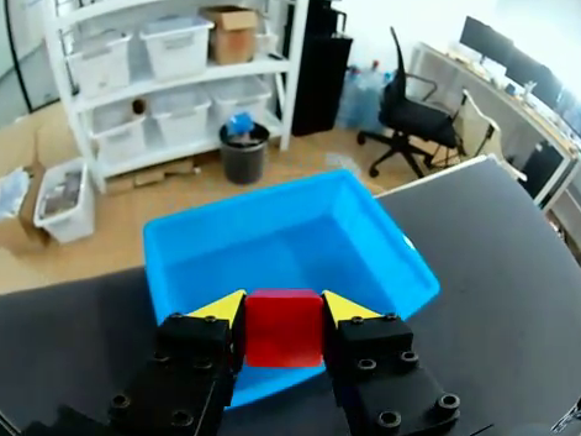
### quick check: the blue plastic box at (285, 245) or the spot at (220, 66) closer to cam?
The blue plastic box at (285, 245)

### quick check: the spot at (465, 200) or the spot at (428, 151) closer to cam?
The spot at (465, 200)

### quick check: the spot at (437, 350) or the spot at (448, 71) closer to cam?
The spot at (437, 350)

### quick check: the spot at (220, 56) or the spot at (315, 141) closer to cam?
The spot at (220, 56)

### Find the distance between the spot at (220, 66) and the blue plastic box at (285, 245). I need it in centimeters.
About 105.2 cm

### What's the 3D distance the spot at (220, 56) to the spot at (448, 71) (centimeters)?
About 220.2 cm

